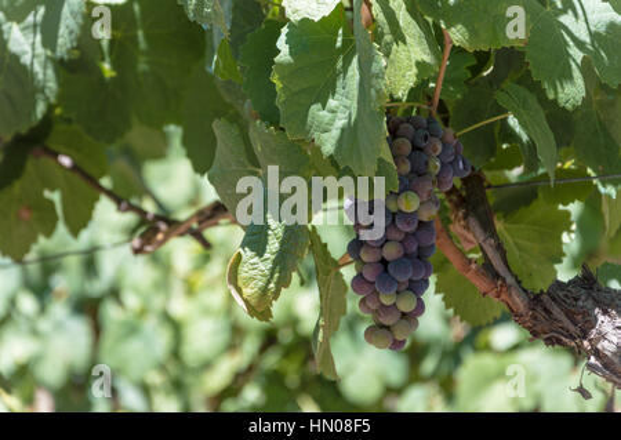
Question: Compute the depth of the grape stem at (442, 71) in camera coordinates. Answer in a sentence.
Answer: The scene depth at the grape stem at (442, 71) is 83.9 cm.

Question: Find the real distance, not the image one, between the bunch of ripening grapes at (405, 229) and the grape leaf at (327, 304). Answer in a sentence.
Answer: The bunch of ripening grapes at (405, 229) and the grape leaf at (327, 304) are 8.8 cm apart.

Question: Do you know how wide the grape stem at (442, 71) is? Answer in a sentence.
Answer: To fit around the grape stem at (442, 71), the fingers should spread 0.5 cm.

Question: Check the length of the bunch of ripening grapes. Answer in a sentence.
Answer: The span of the bunch of ripening grapes along its longest direction is 16.3 cm.

